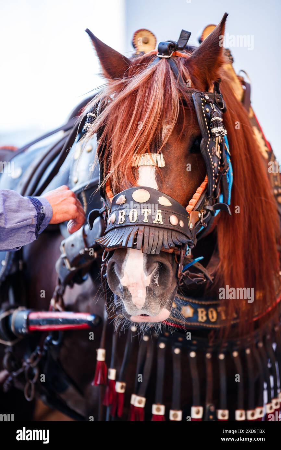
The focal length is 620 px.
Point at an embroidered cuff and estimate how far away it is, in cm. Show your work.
Pixel: (40, 213)
Opposite edges: (36, 238), (40, 197)
Apparent size = sqrt((40 - 36)**2 + (238 - 197)**2) = 41 px
Real size ~ 10.9 cm
Distance = focal length * real size / apparent size = 620 * 10.9 / 41 = 164.8 cm
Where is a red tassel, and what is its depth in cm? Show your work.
Pixel: (109, 393)
Opposite edges: (107, 406), (112, 379)
Apparent size = sqrt((112 - 107)**2 + (406 - 379)**2) = 27 px
Real size ~ 7.6 cm
Distance = focal length * real size / apparent size = 620 * 7.6 / 27 = 174.5 cm
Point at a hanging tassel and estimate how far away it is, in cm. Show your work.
Pixel: (111, 378)
Opposite edges: (107, 420), (115, 333)
Apparent size = sqrt((115 - 107)**2 + (420 - 333)**2) = 87 px
Real size ~ 25.2 cm
Distance = focal length * real size / apparent size = 620 * 25.2 / 87 = 179.6 cm
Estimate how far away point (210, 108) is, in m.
1.50
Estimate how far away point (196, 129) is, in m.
1.51
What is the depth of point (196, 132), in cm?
150.9
